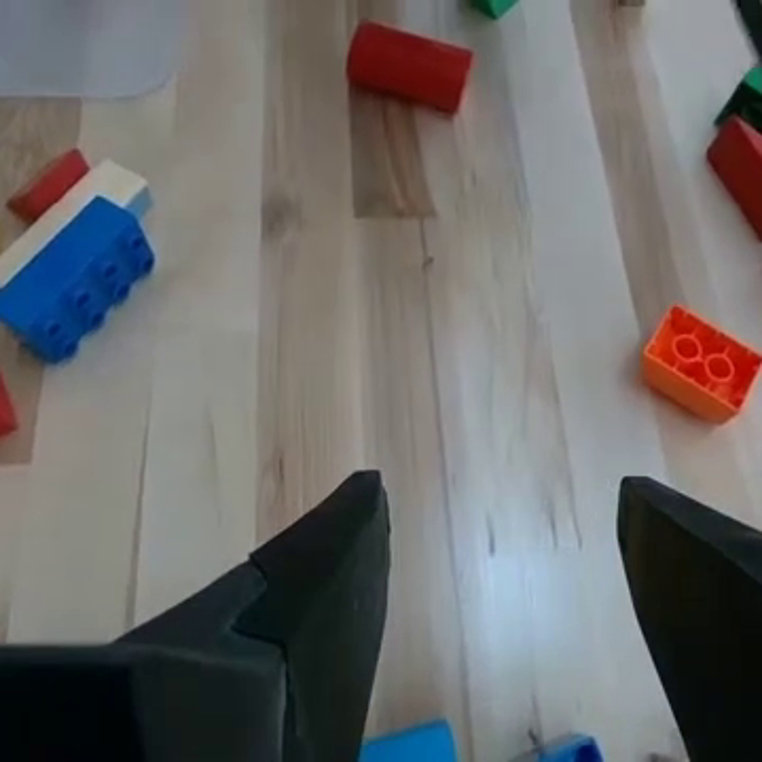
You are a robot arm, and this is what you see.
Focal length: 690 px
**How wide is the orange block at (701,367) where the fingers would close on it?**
0.048 meters

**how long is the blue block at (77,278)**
0.065 meters

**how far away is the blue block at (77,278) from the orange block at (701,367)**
0.262 meters

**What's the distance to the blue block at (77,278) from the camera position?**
0.272 meters

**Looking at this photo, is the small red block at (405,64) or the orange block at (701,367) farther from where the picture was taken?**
the small red block

